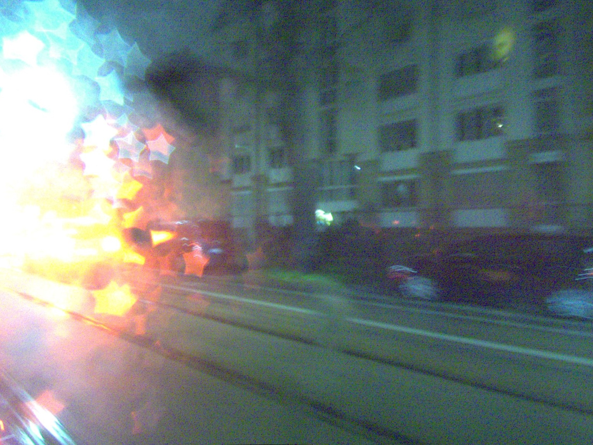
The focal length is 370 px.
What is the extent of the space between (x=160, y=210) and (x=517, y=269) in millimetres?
32109

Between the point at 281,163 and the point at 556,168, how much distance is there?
18.2m

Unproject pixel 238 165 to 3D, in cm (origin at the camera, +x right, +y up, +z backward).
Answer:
(-439, 410, -2743)

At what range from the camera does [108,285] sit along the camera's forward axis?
460 inches

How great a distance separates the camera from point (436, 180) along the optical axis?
1851cm

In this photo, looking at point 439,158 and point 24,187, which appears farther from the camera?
point 24,187

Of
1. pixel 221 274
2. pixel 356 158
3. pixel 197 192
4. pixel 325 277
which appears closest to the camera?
pixel 325 277

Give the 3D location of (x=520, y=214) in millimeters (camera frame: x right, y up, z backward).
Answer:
(9451, 324, -16450)

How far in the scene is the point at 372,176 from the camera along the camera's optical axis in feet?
67.6

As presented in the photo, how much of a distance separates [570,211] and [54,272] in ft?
62.2

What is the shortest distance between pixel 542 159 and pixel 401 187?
19.6 feet

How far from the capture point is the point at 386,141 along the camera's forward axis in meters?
20.2

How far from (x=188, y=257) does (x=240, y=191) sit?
14378mm

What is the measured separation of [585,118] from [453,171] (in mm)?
5013

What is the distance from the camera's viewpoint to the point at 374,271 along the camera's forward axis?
1145 cm

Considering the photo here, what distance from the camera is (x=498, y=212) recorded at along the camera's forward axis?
17091 mm

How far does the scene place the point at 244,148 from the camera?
2677 cm

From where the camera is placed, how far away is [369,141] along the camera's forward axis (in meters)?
20.6

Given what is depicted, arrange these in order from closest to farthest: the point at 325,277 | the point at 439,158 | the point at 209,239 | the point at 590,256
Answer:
the point at 590,256
the point at 325,277
the point at 209,239
the point at 439,158

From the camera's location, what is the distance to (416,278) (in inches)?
321

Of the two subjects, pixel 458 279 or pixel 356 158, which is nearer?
pixel 458 279

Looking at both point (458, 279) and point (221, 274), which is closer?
point (458, 279)

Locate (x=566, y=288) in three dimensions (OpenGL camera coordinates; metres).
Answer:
(4.56, -1.09, -6.65)
